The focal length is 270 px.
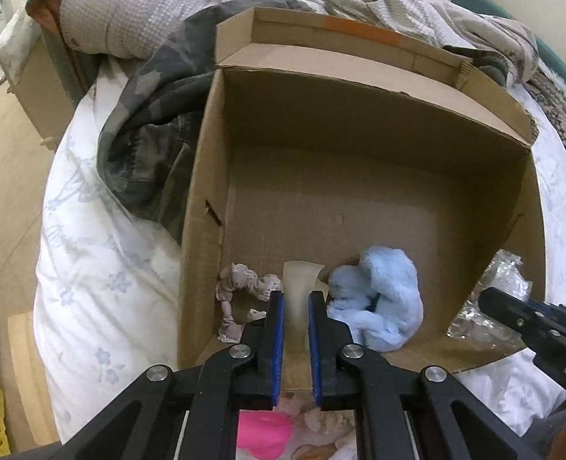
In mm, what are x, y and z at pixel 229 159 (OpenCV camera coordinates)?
(-46, -61, 226)

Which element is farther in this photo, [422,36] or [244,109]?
[422,36]

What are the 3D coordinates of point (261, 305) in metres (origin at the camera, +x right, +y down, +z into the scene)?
(-0.017, 0.060, 0.210)

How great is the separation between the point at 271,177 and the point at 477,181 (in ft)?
0.769

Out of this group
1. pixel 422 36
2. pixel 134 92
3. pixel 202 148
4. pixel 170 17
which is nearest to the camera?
pixel 202 148

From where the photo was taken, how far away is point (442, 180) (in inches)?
10.36

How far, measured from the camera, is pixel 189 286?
0.432ft

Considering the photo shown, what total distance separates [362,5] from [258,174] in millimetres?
390

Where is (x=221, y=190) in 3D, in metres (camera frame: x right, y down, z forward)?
(-0.048, -0.030, 0.204)

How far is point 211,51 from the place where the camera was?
10.53 inches

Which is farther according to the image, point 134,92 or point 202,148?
point 134,92

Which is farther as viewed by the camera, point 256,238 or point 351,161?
point 351,161

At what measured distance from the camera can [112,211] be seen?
231mm

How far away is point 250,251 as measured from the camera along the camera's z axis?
0.754 feet

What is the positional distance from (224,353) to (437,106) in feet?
0.652

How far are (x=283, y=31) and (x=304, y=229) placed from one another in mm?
239

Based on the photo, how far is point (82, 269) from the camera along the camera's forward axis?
20.8cm

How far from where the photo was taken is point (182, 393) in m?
0.065

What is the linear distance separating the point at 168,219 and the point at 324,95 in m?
0.167

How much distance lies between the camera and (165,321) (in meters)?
0.201

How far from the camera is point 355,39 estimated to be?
0.868 ft

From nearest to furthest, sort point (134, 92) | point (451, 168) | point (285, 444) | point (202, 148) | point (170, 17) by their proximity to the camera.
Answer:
point (202, 148) → point (285, 444) → point (134, 92) → point (451, 168) → point (170, 17)

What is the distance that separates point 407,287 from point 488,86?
0.883ft
